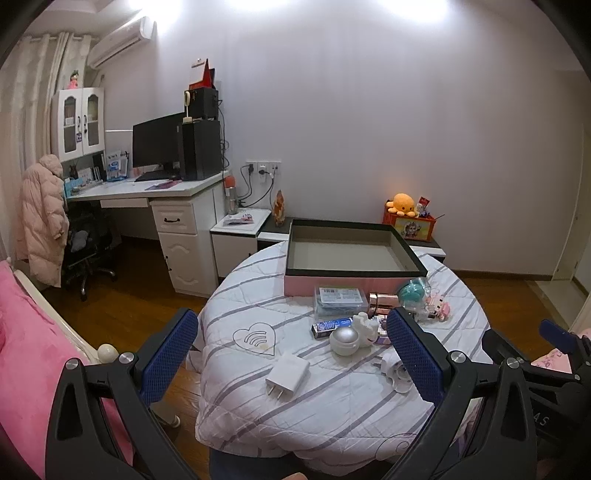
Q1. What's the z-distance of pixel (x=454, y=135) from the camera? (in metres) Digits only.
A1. 1.155

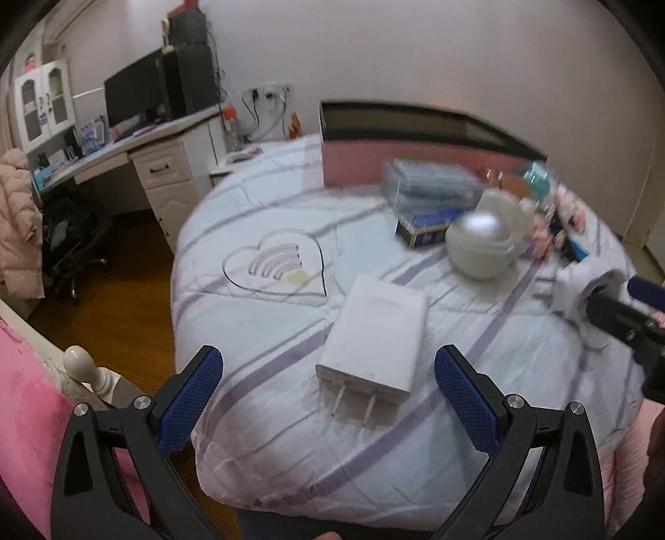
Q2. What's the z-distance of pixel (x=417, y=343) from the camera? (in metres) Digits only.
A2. 0.098

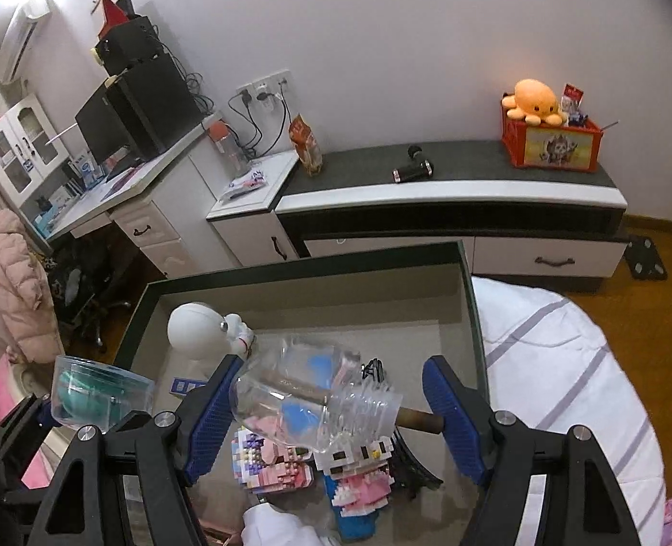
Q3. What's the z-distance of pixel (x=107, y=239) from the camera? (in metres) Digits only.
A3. 1.619

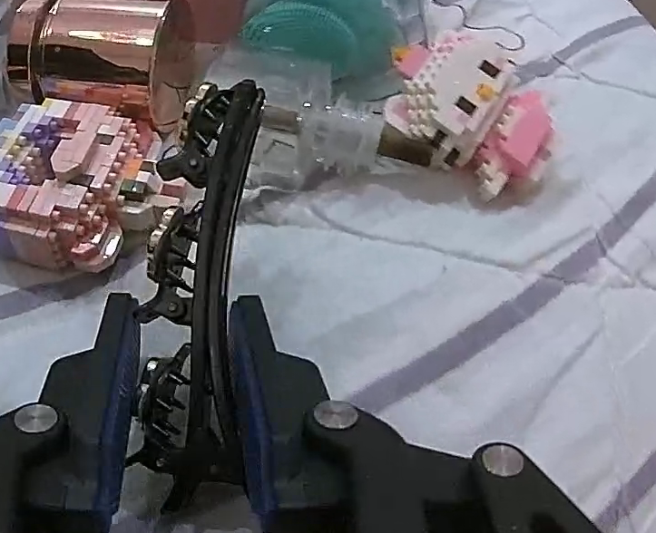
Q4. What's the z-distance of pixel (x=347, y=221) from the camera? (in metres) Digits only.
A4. 0.156

